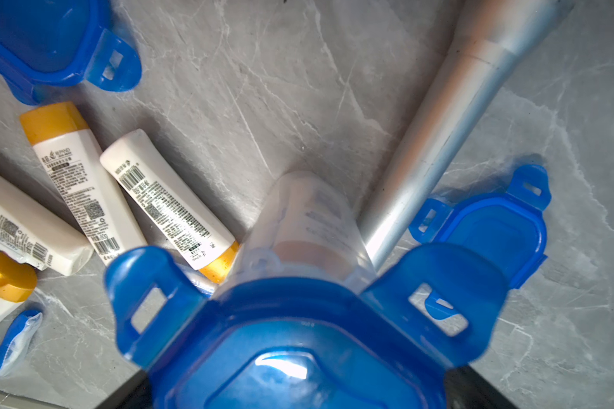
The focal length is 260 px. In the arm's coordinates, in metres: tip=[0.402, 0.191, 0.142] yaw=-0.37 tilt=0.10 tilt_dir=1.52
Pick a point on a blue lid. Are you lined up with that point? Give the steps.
Blue lid: pixel (51, 42)
Going straight down, the gripper lands at: (307, 363)
Gap right in the picture ≈ -0.166 m
Gap up in the picture ≈ 0.117 m
Picture right, in the arm's axes = (cos(yaw), sin(yaw)) = (cos(-0.37), sin(-0.37)) = (0.932, -0.362)
Picture up, in the arm's axes = (-sin(yaw), cos(yaw)) = (0.362, 0.932)
Move = gap right * picture right + gap up * picture up = -0.166 * (0.932, -0.362) + 0.117 * (0.362, 0.932) = (-0.112, 0.169) m
Target = tip + move = (0.402, 0.191) + (-0.112, 0.169) = (0.290, 0.360) m
Length of the move = sqrt((-0.112)^2 + 0.169^2) = 0.203 m
Lined up (within 0.02 m)? 0.203 >= 0.02, so no
